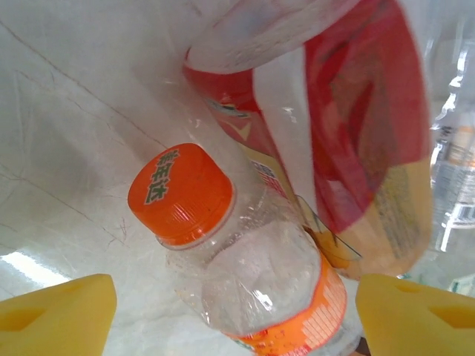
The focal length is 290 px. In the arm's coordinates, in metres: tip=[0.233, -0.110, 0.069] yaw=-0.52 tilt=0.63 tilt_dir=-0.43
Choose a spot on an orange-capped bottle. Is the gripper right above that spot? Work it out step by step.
Orange-capped bottle: pixel (223, 245)
Spot straight below the gripper: (216, 270)
Offset right in the picture ≈ 0.003 m
Offset up in the picture ≈ 0.010 m
Picture right, in the arm's axes = (cos(yaw), sin(yaw)) = (cos(-0.52), sin(-0.52)) = (0.868, -0.497)
Picture up, in the arm's axes = (-sin(yaw), cos(yaw)) = (0.497, 0.868)
Move = offset right × picture right + offset up × picture up = 0.003 × (0.868, -0.497) + 0.010 × (0.497, 0.868) = (0.008, 0.007) m
New position = tip + move = (0.233, -0.110) + (0.008, 0.007) = (0.241, -0.103) m
Length of the move = √(0.008² + 0.007²) = 0.011 m
Lined up (within 0.02 m)? 0.011 < 0.02, so yes
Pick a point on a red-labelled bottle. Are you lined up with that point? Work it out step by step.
Red-labelled bottle: pixel (341, 126)
Spot straight below the gripper: (216, 270)
Offset right in the picture ≈ 0.024 m
Offset up in the picture ≈ 0.051 m
Picture right, in the arm's axes = (cos(yaw), sin(yaw)) = (cos(-0.52), sin(-0.52)) = (0.868, -0.497)
Picture up, in the arm's axes = (-sin(yaw), cos(yaw)) = (0.497, 0.868)
Move = offset right × picture right + offset up × picture up = 0.024 × (0.868, -0.497) + 0.051 × (0.497, 0.868) = (0.046, 0.032) m
New position = tip + move = (0.233, -0.110) + (0.046, 0.032) = (0.279, -0.078) m
Length of the move = √(0.046² + 0.032²) = 0.056 m
Lined up (within 0.02 m)? 0.056 ≥ 0.02, so no
